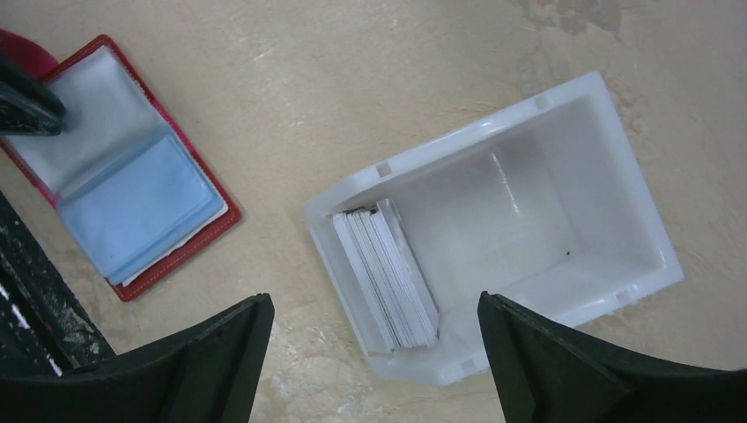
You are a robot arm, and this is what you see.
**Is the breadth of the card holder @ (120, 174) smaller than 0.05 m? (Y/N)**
N.

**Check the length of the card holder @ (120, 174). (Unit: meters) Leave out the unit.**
0.157

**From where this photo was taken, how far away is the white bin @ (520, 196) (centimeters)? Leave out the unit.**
27.7

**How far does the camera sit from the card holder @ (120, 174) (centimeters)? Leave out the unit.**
25.7

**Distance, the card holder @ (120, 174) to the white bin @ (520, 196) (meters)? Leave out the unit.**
0.279

